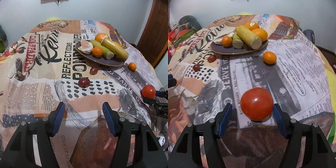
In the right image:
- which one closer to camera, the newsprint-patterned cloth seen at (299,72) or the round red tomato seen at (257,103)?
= round red tomato
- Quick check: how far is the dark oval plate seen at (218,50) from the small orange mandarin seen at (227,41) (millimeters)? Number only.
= 37
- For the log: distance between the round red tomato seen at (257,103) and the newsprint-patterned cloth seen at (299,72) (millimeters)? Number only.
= 136
